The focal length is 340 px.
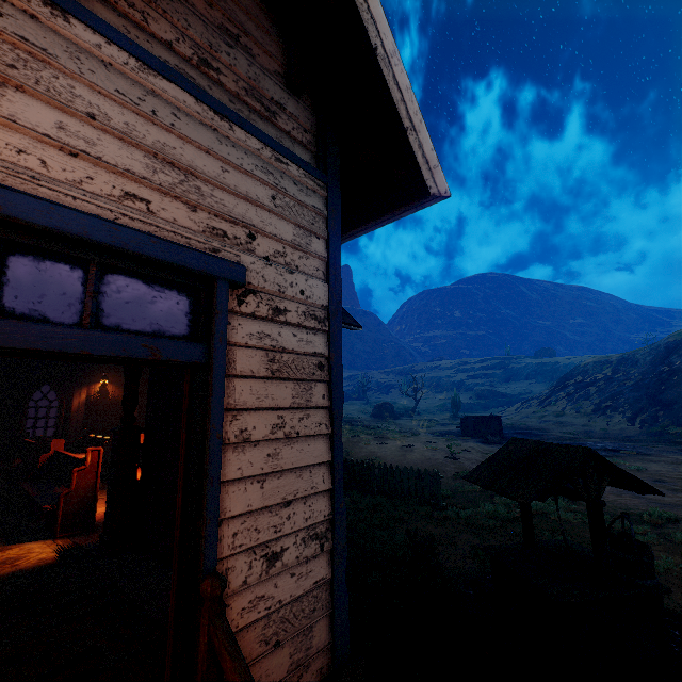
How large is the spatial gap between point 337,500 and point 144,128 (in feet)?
9.38

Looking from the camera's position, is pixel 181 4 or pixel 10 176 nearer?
pixel 10 176

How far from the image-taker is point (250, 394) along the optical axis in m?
2.29

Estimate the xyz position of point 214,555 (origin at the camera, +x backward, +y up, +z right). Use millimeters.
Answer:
(-1852, -1166, -686)

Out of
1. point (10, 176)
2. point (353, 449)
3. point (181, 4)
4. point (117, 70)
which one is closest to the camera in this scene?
point (10, 176)

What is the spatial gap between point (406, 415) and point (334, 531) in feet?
164

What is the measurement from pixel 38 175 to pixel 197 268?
31.0 inches

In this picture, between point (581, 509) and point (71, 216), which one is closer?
point (71, 216)

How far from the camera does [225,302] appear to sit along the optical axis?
6.93 ft

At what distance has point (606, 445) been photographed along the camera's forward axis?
66.3 feet

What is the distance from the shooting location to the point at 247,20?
2846 mm

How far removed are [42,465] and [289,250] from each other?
833 cm

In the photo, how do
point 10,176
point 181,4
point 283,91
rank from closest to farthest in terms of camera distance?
point 10,176 → point 181,4 → point 283,91

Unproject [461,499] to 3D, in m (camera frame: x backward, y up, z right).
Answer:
(-10.46, -4.85, 3.71)

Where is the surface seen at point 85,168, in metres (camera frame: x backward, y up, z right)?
(-1.76, 0.89, -1.32)

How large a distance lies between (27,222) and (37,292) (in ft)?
42.9

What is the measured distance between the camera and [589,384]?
37906 mm

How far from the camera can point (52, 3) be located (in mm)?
1742

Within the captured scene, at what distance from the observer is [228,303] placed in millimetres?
2256

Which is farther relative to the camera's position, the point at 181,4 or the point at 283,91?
the point at 283,91

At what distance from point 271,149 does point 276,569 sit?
309 cm

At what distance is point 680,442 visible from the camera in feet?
74.3

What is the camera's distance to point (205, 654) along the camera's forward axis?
5.46ft
